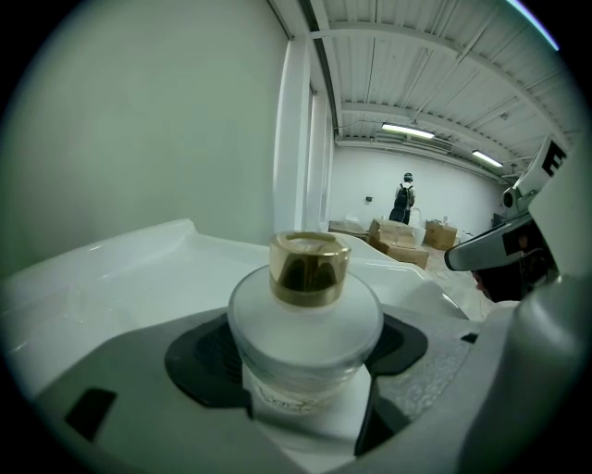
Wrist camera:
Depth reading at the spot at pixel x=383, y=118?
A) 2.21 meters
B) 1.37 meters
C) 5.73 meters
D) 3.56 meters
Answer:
A) 2.21 meters
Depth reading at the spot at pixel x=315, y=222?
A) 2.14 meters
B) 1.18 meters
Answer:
A) 2.14 meters
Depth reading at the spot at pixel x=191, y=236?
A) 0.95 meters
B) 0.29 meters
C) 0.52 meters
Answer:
B) 0.29 meters
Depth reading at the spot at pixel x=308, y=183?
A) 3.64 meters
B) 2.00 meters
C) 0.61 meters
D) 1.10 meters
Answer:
B) 2.00 meters
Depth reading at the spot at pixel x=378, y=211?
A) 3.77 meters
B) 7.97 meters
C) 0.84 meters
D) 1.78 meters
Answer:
A) 3.77 meters
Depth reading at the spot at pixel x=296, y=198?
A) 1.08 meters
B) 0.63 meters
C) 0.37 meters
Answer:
A) 1.08 meters
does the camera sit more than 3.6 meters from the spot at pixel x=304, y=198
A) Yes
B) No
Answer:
B) No
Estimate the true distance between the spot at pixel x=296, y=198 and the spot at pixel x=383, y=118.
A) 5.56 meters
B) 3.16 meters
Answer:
B) 3.16 meters
